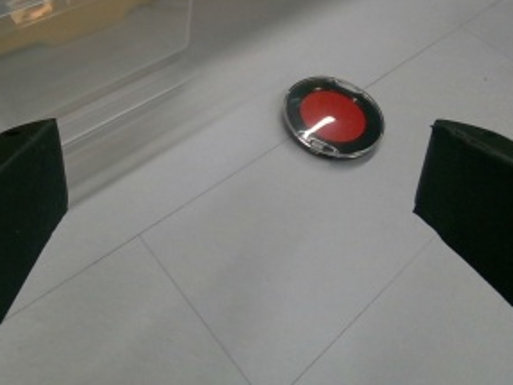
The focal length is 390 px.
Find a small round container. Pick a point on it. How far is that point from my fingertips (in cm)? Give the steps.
Where the fingertips would meet: at (234, 153), depth ≈ 10.8 cm
Small round container: at (332, 111), depth ≈ 23.7 cm
Forward = object depth - fingertip depth = 23.7 - 10.8 = 12.9 cm
Right of the fingertips ≈ 6.6 cm
Down from the fingertips ≈ -3.1 cm
Distance = √(forward² + right² + down²) = √(12.9² + 6.6² + (-3.1)²) = 14.8 cm
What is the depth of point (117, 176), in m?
0.20
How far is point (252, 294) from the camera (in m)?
0.18
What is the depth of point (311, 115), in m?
0.23
